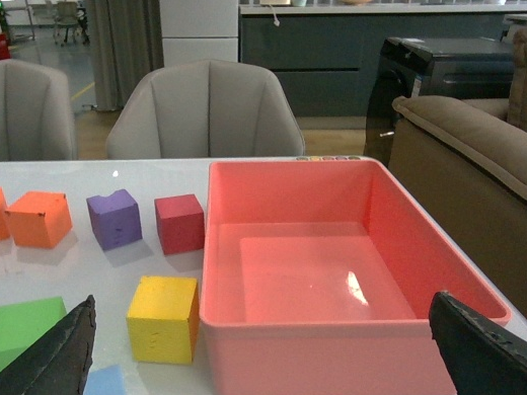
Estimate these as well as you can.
Given the gripper's current pointing direction, how far ahead of the fingertips is the table block at 17,324 (cm)? Tell me briefly.
19.1 centimeters.
Give me the in-plane correction for aiming the gripper at the table block at 17,324. (in cm) Tell me briefly.
Move 18.8 centimeters to the left and 20.1 centimeters down.
